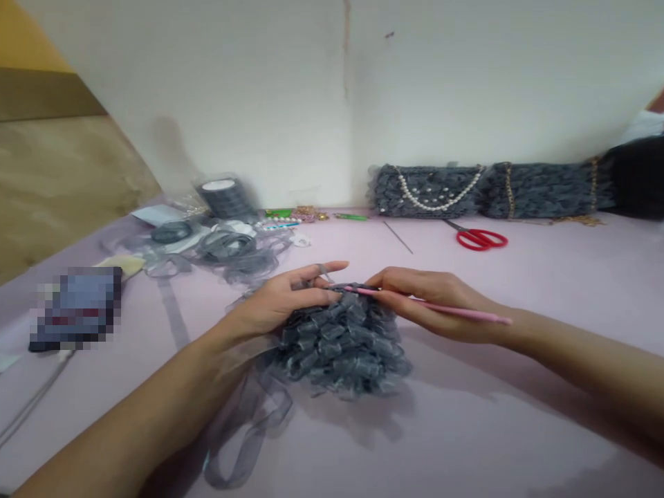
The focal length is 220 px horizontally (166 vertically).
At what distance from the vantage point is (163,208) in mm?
547

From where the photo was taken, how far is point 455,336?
179mm

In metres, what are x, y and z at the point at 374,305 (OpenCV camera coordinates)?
(0.041, 0.072, 0.208)

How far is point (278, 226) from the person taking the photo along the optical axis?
50.1 centimetres

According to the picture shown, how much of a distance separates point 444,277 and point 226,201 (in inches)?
18.68

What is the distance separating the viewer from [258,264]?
14.96 inches

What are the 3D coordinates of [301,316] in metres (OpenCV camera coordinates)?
(-0.029, 0.085, 0.201)

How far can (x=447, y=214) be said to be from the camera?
500 millimetres

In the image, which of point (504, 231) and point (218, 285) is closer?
point (218, 285)

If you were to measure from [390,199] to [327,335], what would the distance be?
0.418 m

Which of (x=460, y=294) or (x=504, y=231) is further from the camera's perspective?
(x=504, y=231)

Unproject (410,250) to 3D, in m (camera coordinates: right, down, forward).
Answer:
(0.149, 0.004, 0.420)

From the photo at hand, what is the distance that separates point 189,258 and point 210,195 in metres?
0.186

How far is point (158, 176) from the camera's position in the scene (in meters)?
0.506

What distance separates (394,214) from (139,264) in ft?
1.810

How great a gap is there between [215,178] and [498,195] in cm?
62.9

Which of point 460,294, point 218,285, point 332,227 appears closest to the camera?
point 460,294

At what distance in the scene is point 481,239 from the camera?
42.8cm

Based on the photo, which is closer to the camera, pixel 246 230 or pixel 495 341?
pixel 495 341

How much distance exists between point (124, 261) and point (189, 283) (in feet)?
0.545

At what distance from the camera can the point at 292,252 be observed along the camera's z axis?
42.3 cm

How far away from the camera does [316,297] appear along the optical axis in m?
0.192

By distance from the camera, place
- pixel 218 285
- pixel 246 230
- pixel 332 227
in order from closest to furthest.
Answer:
pixel 218 285 → pixel 246 230 → pixel 332 227
